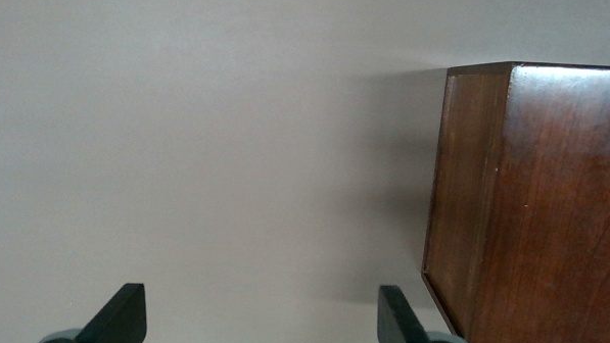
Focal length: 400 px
(1) How far must you still advance to be level with the wooden box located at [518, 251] (cm)?
Solution: Approx. 26.8 cm.
(2) Right or left: which way to slide the gripper toward the wooden box?
Solution: Right.
